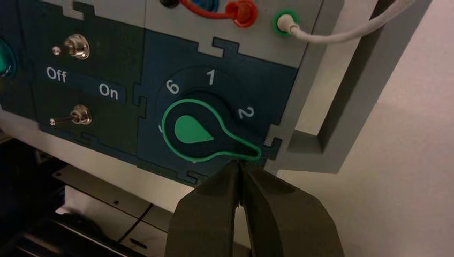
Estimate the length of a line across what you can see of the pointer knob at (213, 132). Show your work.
Physical size ≈ 4.1 cm
Opposite edges: (182, 158), (231, 118)
Apparent size = sqrt((231 - 182)^2 + (158 - 118)^2) = 63 px
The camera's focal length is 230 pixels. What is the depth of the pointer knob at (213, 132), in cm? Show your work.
Depth = focal length * physical size / apparent size = 230 * 4.1 / 63 = 15.0 cm
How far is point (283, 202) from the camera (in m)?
0.081
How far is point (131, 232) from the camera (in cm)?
45.6
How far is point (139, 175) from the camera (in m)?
0.311
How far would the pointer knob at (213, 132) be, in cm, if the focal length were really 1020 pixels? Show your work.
Depth = focal length * physical size / apparent size = 1020 * 4.1 / 63 = 66.4 cm
